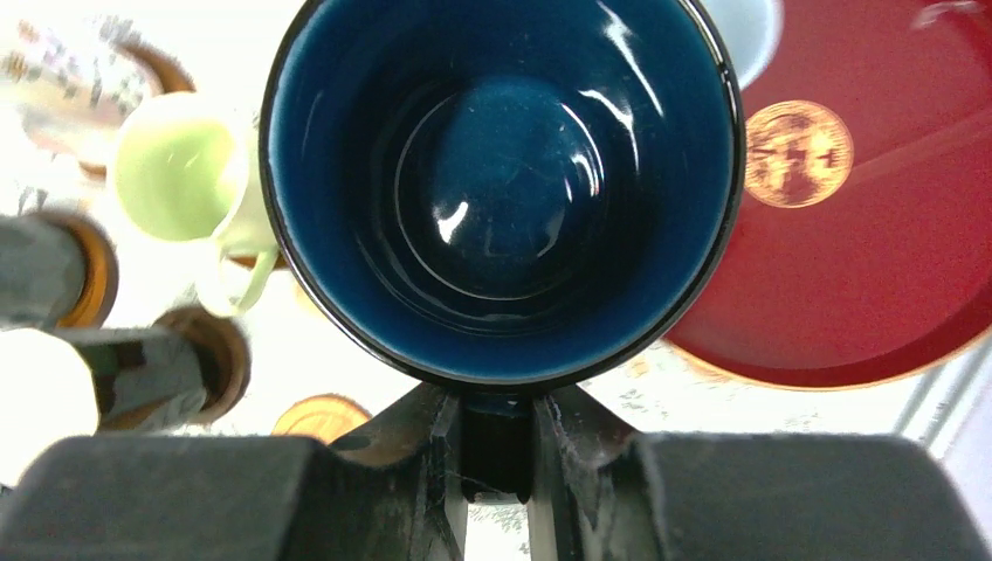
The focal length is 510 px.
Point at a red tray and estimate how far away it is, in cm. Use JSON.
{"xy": [845, 298], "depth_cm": 32.3}
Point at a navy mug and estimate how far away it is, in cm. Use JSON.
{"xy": [501, 139], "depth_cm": 14.3}
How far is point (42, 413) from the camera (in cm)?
27.0
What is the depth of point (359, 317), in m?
0.098
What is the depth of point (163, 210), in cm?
30.8
